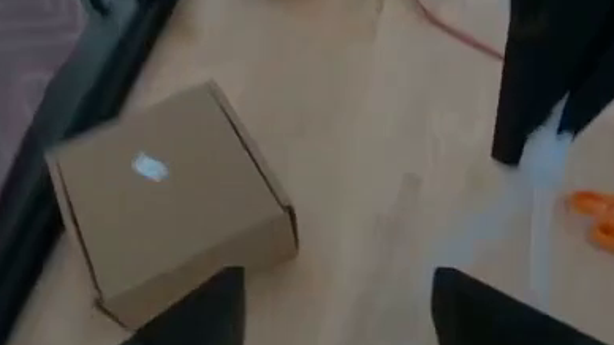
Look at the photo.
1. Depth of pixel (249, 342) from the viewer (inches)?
10 inches.
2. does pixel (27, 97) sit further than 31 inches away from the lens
Yes.
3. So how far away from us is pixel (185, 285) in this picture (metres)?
0.26 metres.
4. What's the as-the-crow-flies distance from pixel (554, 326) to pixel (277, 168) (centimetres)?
26 centimetres.
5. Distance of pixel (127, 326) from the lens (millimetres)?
260 millimetres.
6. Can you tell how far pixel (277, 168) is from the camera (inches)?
13 inches.
